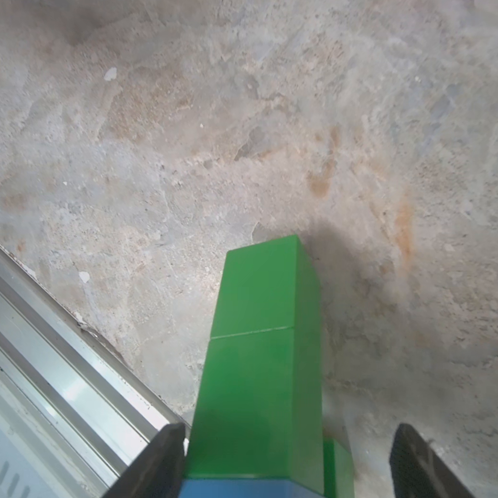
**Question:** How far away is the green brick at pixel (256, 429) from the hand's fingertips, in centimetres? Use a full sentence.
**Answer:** The straight-line distance between the gripper tips and the green brick at pixel (256, 429) is 1.2 centimetres.

